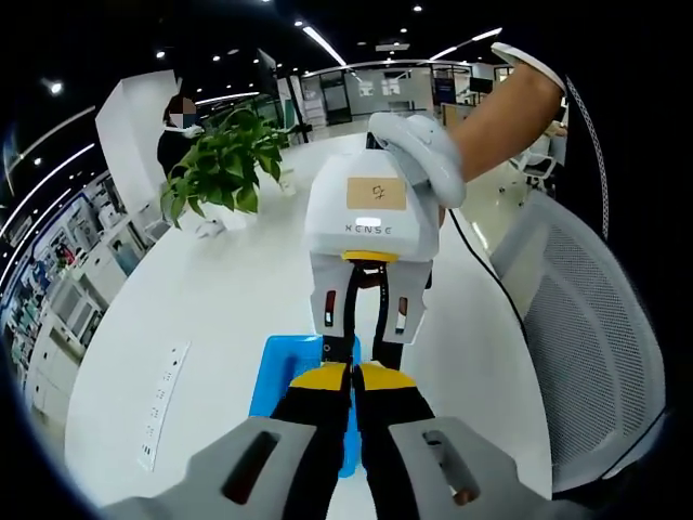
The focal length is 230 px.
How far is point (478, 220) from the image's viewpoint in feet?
5.696

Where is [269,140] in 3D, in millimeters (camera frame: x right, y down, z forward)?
(-218, -322, 521)

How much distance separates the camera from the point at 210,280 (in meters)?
0.475

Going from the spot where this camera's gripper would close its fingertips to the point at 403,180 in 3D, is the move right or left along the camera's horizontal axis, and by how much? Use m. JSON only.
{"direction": "right", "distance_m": 0.020}

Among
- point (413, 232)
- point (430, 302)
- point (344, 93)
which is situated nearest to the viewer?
point (413, 232)

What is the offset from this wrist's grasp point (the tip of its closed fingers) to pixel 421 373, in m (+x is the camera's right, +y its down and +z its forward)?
(0.086, 0.083, 0.141)

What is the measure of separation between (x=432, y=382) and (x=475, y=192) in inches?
95.08

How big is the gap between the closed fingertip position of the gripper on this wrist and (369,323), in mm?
218

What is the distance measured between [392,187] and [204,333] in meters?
0.429

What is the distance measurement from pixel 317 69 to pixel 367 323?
267.64 inches

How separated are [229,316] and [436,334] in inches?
14.23

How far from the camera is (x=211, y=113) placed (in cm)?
384.0

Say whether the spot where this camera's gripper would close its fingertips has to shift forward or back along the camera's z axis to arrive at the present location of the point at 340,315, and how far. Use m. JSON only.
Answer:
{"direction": "forward", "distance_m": 0.047}

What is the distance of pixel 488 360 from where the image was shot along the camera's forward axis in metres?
0.244

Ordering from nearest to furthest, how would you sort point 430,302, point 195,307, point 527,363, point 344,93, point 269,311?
point 527,363 < point 430,302 < point 269,311 < point 195,307 < point 344,93

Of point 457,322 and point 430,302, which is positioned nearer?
point 457,322

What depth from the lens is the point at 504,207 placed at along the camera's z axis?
1818 mm

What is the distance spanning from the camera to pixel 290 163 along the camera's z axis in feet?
3.748

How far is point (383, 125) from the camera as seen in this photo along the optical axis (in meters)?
0.098

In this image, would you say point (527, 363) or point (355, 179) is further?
point (527, 363)

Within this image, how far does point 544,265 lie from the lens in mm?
275

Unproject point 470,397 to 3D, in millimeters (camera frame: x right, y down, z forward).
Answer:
(145, 165, 215)

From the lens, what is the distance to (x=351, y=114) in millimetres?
5373

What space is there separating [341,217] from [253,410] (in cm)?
23.9

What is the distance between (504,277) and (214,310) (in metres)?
0.569

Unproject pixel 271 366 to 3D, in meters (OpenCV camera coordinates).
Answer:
(-0.102, 0.135, 0.259)

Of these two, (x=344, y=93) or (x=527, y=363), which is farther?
(x=344, y=93)
